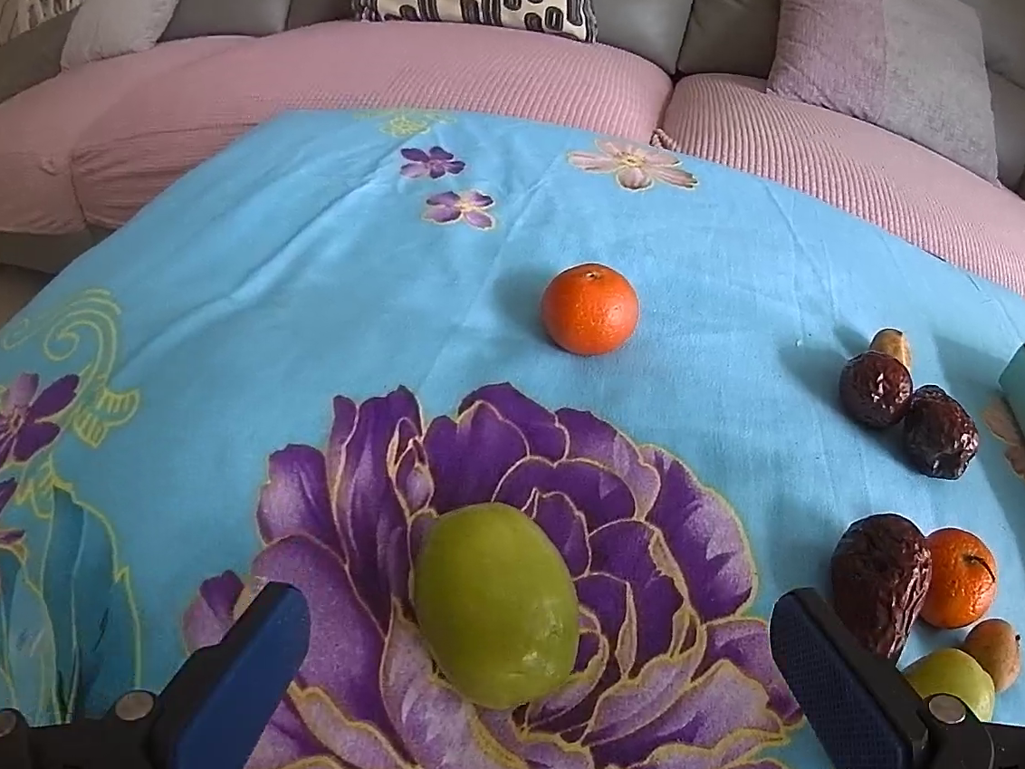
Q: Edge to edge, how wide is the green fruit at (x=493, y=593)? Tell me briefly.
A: To fit around the green fruit at (x=493, y=593), the fingers should spread 3.7 centimetres.
